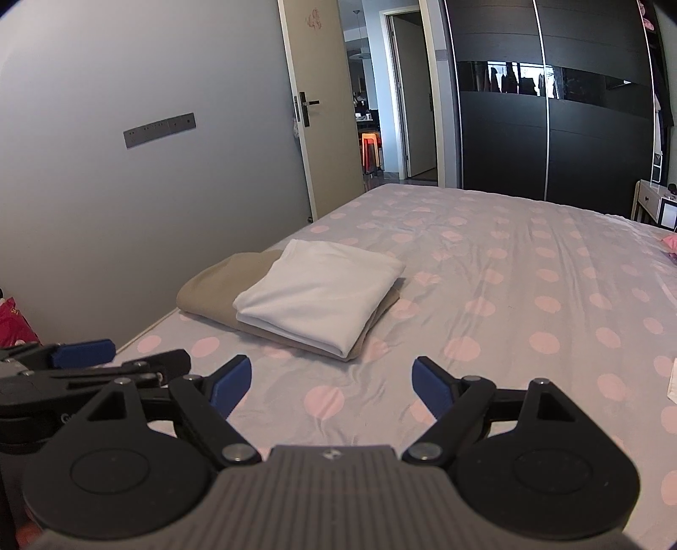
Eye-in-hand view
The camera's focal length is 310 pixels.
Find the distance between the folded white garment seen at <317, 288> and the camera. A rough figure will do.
I'd estimate 0.65 m.
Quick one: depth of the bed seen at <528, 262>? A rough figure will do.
Close to 0.78 m.
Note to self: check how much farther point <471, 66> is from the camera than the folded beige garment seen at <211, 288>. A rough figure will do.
About 0.97 m.
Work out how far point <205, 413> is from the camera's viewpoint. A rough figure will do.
Maybe 0.07 m.
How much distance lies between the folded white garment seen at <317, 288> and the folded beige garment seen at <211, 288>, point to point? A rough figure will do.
That's roughly 0.30 m.
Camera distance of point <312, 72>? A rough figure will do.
I'd estimate 1.78 m.
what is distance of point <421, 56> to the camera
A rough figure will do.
3.16 m, roughly.
